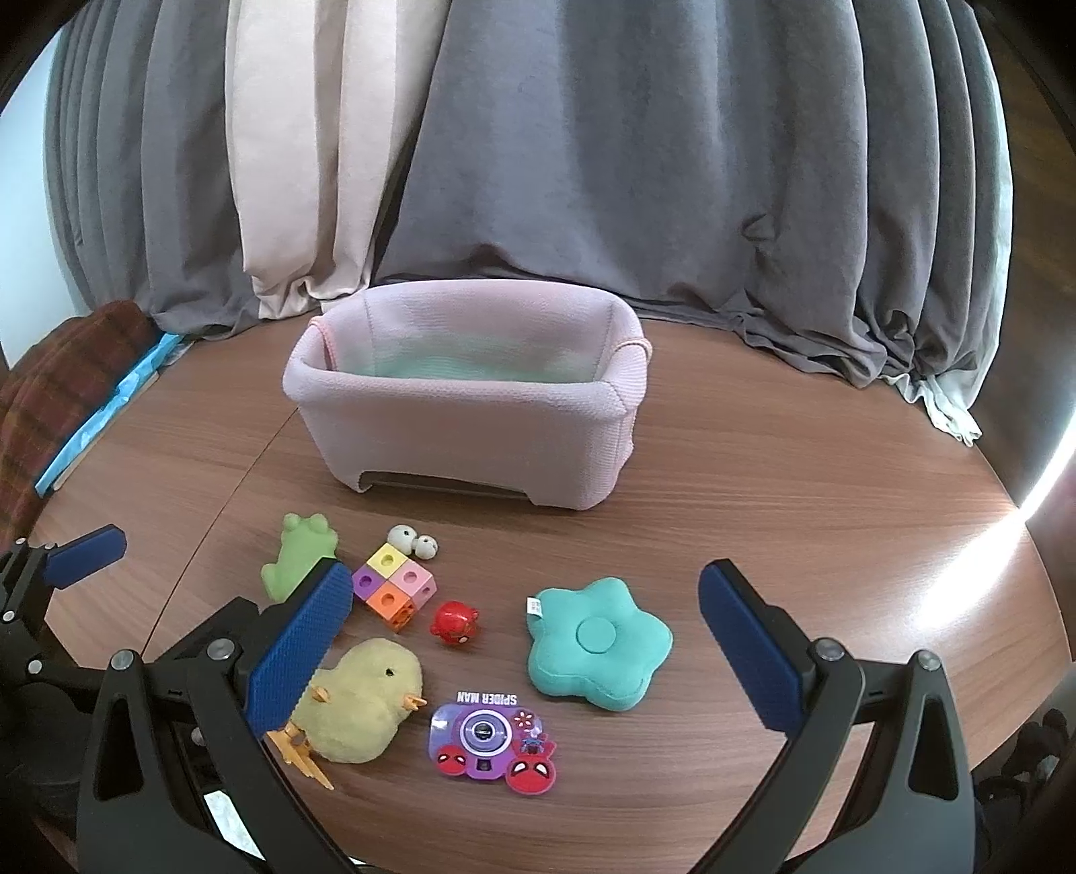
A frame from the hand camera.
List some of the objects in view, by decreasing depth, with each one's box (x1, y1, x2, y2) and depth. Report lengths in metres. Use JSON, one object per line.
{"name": "small white ball", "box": [414, 535, 438, 560], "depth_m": 0.250}
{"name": "small white ball", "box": [387, 524, 418, 555], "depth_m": 0.248}
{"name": "colorful toy block", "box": [367, 543, 408, 580], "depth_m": 0.237}
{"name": "colorful toy block", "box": [389, 559, 436, 610], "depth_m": 0.228}
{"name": "colorful toy block", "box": [352, 565, 385, 602], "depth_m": 0.224}
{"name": "green frog toy", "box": [261, 513, 338, 602], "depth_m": 0.214}
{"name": "colorful toy block", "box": [366, 582, 416, 632], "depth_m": 0.213}
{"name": "pink fabric basket", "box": [283, 279, 651, 510], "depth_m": 0.209}
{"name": "small red toy", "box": [430, 601, 479, 645], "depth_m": 0.192}
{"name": "teal flower plush", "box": [527, 578, 672, 711], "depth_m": 0.190}
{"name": "purple toy camera", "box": [428, 692, 556, 795], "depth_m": 0.153}
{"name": "yellow plush chick", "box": [291, 639, 426, 764], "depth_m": 0.138}

